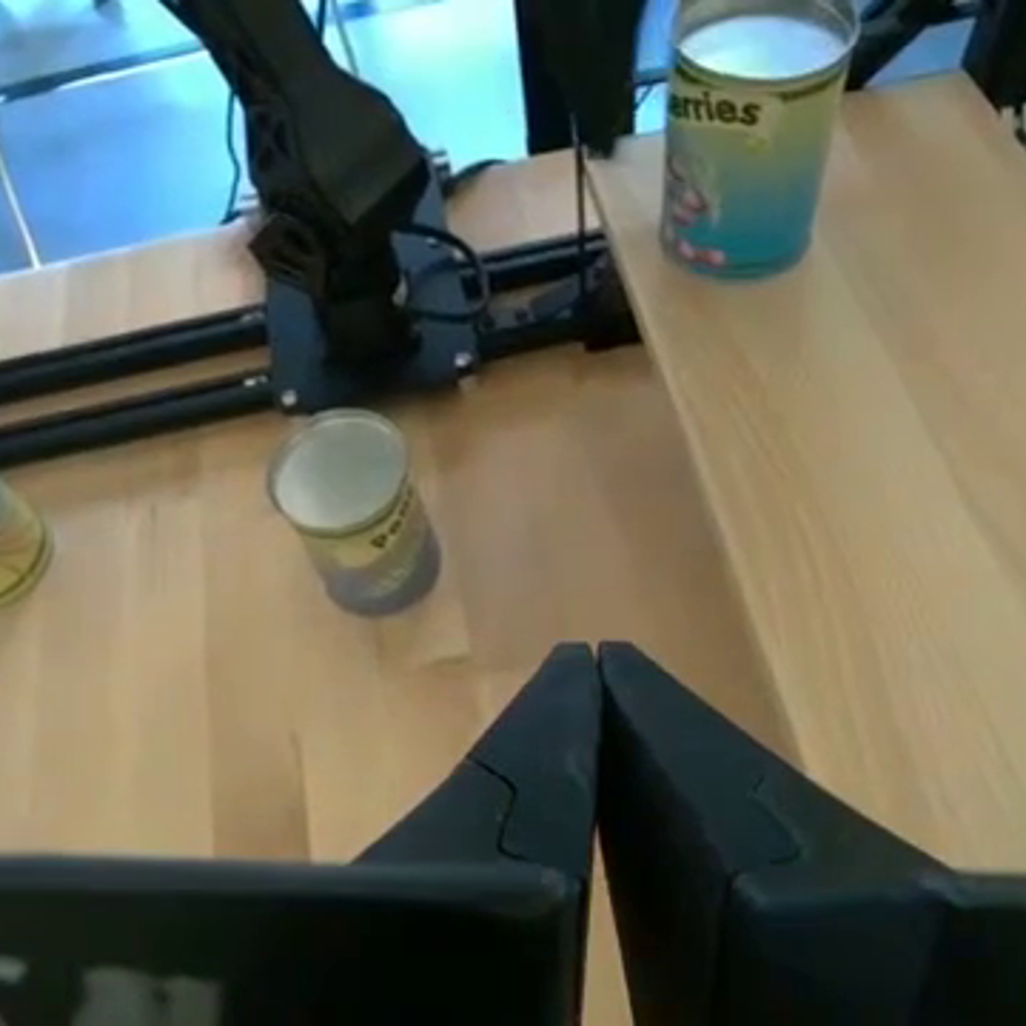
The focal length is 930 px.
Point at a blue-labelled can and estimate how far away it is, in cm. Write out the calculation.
Position in the image: (753, 143)
Edge pixels: (669, 126), (828, 144)
Size in pixels = sqrt((828 - 669)^2 + (144 - 126)^2) = 160 px
Real size: about 6.1 cm
Distance from the camera = focal length * real size / size in pixels = 930 * 6.1 / 160 = 35.5 cm
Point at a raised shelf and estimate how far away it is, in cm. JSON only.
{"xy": [953, 488], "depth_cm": 33.9}
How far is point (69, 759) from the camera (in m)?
0.477
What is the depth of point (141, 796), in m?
0.464
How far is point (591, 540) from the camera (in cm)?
51.4
